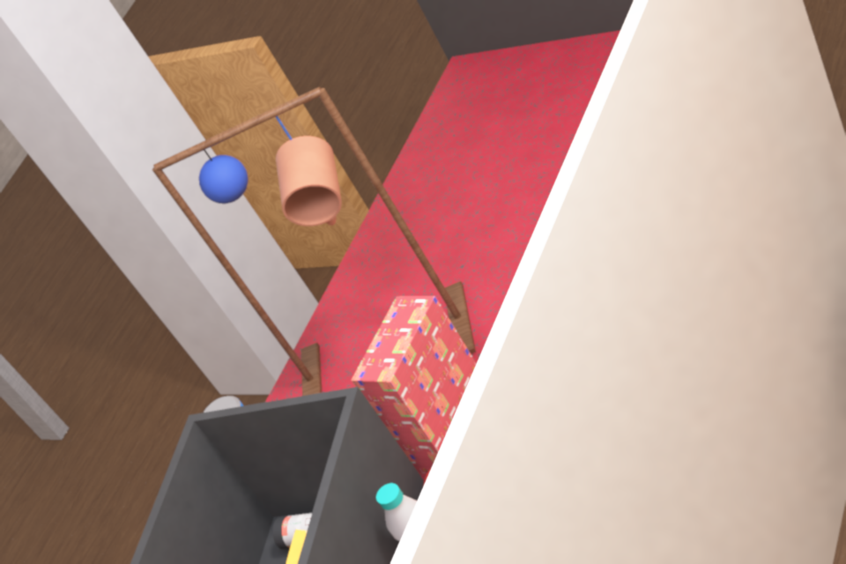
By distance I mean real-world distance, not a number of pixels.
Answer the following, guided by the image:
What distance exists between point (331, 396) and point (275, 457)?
167 mm

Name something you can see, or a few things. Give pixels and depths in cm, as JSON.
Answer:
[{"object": "mug", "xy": [308, 171], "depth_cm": 178.8}, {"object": "ball", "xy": [223, 179], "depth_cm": 182.8}]

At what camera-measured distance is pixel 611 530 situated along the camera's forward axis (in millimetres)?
1589

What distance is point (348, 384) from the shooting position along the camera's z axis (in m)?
2.070

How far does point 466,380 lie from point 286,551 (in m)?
0.341

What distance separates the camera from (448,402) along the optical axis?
182.3cm

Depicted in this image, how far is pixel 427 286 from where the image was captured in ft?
7.072

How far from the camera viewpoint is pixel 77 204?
296.6 centimetres

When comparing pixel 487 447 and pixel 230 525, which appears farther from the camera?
pixel 230 525

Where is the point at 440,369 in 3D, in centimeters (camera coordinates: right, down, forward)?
(2.3, 11.6, 180.6)

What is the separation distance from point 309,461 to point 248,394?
1.532 m

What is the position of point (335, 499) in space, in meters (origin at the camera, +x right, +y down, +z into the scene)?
(-0.104, 0.256, 1.606)

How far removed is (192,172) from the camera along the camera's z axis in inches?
118.50

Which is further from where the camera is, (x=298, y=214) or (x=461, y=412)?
(x=298, y=214)

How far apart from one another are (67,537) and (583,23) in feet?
5.730

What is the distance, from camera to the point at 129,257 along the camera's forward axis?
305.1cm

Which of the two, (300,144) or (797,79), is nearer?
(300,144)

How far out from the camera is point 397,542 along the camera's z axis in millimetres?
1722
